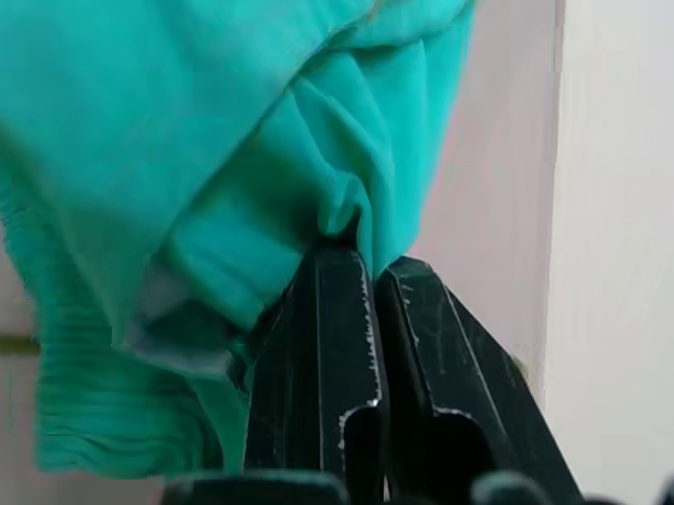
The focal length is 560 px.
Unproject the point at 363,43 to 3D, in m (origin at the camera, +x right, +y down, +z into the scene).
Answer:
(0.004, -0.035, 0.091)

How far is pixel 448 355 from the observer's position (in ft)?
0.21

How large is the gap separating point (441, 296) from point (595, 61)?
0.647 ft

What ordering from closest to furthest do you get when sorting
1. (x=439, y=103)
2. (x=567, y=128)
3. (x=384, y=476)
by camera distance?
(x=384, y=476)
(x=439, y=103)
(x=567, y=128)

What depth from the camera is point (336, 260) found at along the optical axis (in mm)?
78

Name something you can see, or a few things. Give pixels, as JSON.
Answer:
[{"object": "shorts", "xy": [189, 77]}]

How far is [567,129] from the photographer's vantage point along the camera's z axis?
8.84 inches

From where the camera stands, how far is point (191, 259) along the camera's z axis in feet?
0.28

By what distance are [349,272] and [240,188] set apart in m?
0.02

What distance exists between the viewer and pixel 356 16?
0.284ft

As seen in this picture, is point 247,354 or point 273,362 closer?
point 273,362

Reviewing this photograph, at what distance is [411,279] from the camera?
7.8cm

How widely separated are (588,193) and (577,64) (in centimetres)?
5.4

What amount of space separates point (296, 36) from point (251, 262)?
1.37 inches

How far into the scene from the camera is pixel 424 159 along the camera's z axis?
104 mm

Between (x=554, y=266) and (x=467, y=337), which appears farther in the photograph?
(x=554, y=266)

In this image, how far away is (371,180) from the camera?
0.09 m

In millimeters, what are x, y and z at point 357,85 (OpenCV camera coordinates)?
(3, -27, 89)
